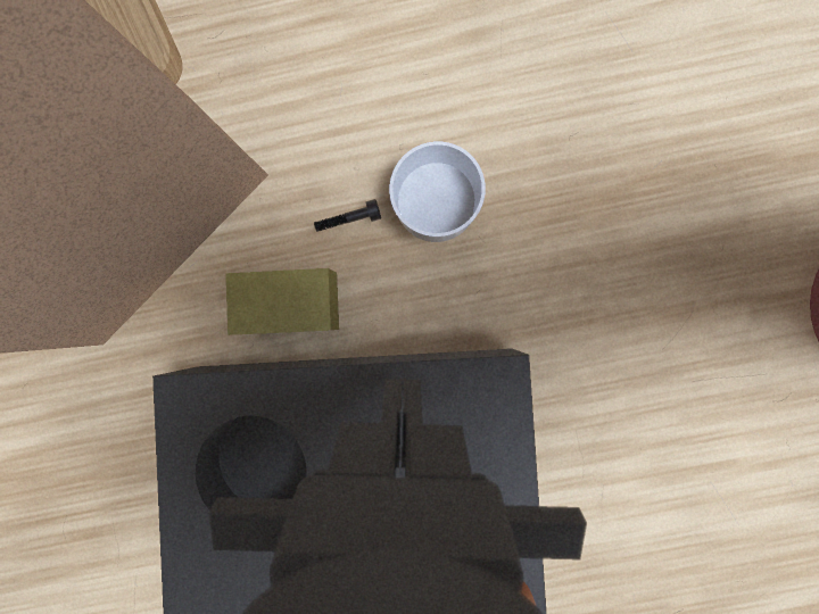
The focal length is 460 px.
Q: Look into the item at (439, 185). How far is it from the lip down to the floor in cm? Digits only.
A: 2.3
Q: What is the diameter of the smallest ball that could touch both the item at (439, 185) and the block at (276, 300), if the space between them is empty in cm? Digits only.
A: 4.4
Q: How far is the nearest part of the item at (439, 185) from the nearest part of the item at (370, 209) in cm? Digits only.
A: 0.9
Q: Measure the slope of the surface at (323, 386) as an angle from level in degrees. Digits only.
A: 0
